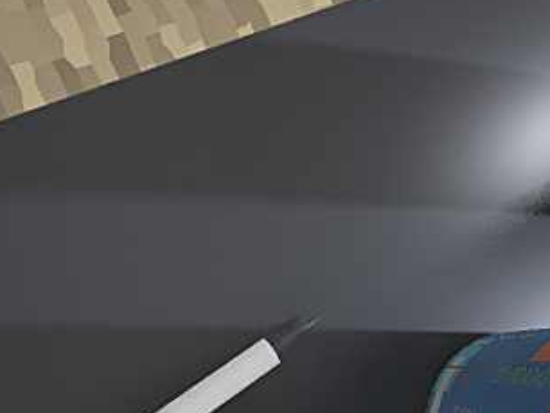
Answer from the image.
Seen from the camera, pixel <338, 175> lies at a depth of 15.1 centimetres.
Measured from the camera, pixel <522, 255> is 15.1 centimetres away.
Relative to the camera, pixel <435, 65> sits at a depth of 17.2 centimetres.
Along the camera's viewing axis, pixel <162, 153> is 14.4 centimetres out.
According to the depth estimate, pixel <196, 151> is 14.6 centimetres from the camera.
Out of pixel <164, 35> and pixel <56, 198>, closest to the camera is pixel <56, 198>.
